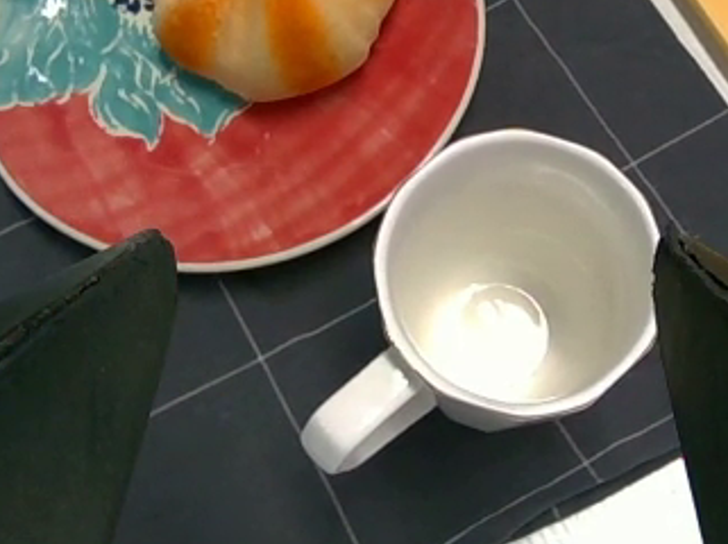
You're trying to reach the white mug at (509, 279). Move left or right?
right
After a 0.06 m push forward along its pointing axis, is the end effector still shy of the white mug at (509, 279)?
yes
